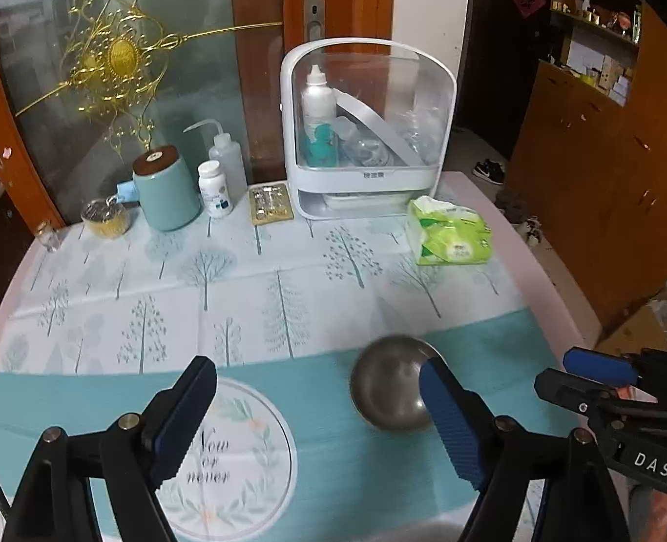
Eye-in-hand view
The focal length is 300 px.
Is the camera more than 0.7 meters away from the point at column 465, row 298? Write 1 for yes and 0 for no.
0
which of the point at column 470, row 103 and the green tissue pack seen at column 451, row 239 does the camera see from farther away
The point at column 470, row 103
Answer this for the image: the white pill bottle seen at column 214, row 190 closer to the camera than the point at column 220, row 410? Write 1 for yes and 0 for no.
0
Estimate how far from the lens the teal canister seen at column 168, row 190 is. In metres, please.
Approximately 0.442 meters
